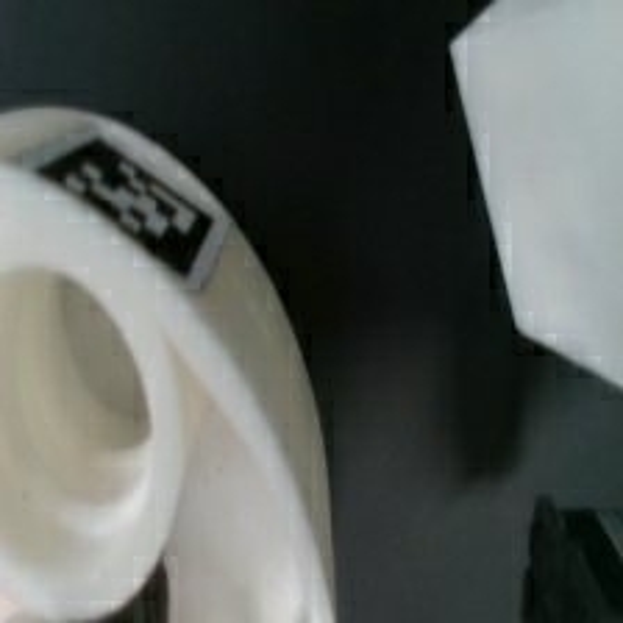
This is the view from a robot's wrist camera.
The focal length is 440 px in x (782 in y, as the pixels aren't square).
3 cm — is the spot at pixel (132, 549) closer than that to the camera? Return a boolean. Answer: false
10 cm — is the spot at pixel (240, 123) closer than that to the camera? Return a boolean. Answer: true
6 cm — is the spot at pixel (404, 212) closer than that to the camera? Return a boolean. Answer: false
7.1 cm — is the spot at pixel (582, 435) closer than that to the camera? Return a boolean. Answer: false
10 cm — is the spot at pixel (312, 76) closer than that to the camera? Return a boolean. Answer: true
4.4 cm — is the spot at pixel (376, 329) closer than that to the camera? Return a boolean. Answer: false
